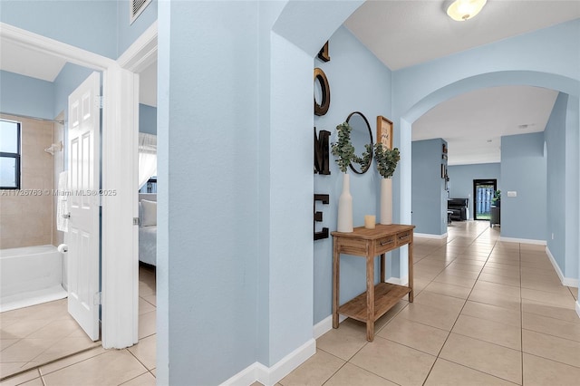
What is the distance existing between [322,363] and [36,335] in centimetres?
221

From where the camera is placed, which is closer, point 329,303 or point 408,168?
point 329,303

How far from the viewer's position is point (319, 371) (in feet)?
5.63

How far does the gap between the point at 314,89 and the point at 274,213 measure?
3.17 ft

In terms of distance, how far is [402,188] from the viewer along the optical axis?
11.0 feet

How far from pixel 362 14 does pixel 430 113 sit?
11.0 feet

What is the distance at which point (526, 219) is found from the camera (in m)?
6.45

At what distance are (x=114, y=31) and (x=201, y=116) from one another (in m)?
1.45

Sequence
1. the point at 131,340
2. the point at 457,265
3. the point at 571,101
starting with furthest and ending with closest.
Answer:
the point at 457,265
the point at 571,101
the point at 131,340

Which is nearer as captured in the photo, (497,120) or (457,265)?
(457,265)

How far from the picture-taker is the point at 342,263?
246 cm

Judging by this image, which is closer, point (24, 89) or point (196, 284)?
point (196, 284)

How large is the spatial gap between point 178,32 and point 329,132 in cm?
123

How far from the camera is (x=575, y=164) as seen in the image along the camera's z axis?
11.3 ft

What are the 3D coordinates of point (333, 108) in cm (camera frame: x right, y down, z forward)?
(37, -72, 238)

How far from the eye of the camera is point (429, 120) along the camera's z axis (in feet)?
18.1

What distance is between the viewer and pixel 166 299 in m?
1.26

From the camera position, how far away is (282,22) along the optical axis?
61.9 inches

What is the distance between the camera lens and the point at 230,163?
1507 millimetres

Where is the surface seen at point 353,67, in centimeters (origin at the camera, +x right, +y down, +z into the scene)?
(61, -119, 268)

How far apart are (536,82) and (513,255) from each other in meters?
3.50

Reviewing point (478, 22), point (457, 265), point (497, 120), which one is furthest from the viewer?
point (497, 120)

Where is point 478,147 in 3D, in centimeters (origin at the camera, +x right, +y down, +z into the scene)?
(578, -140, 864)
